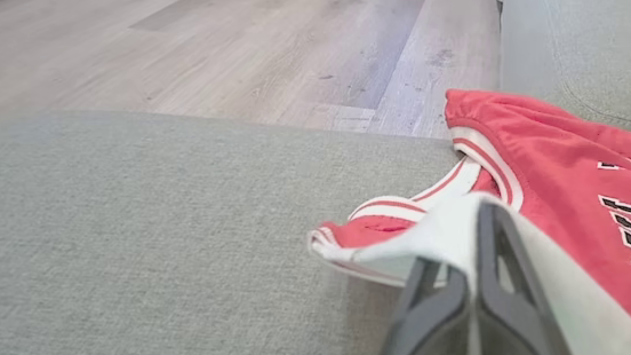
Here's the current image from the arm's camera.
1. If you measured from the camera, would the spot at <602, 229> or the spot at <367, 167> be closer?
The spot at <602, 229> is closer to the camera.
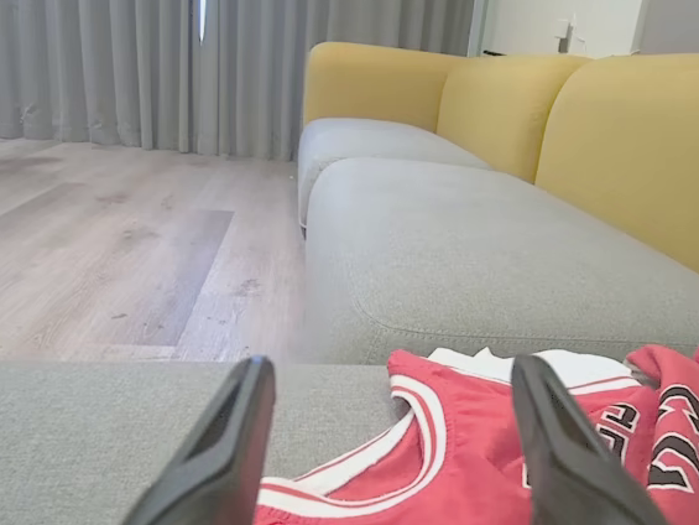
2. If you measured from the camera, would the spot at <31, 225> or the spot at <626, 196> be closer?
The spot at <626, 196> is closer to the camera.
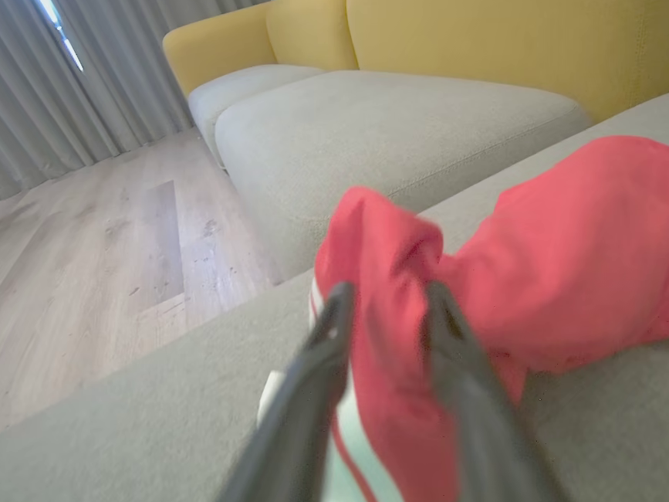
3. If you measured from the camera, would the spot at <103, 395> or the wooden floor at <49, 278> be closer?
The spot at <103, 395> is closer to the camera.
